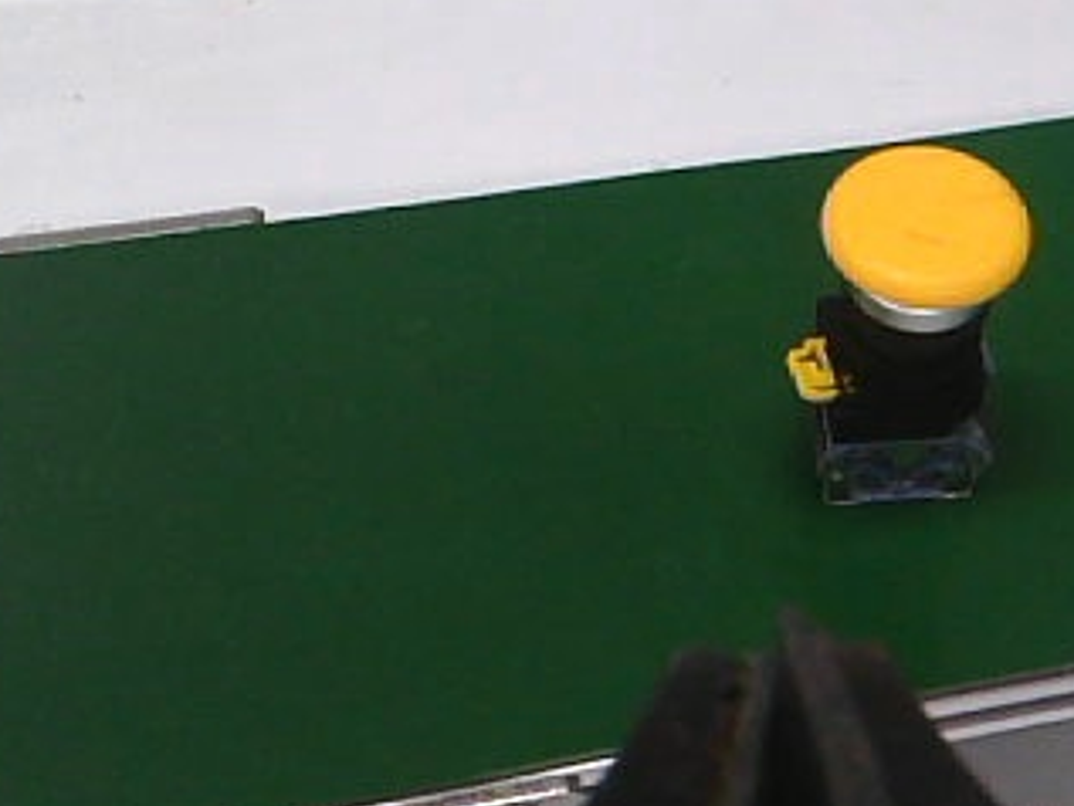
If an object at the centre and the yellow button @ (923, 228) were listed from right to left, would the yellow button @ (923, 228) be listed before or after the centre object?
before
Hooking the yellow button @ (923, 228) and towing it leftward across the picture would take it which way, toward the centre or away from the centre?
toward the centre
